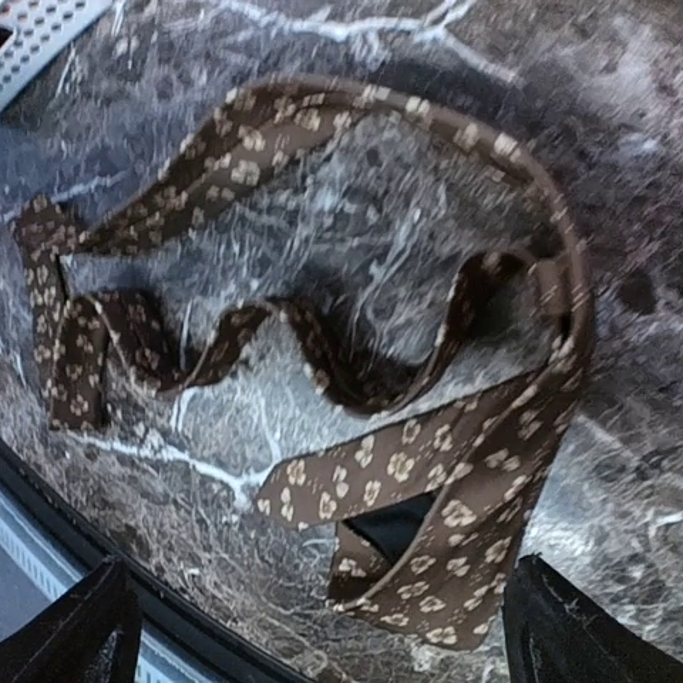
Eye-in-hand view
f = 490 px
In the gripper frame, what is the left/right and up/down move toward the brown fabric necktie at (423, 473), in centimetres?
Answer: Right: 4.0 cm and down: 3.8 cm.
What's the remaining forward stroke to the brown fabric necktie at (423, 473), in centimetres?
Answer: 8.2 cm.
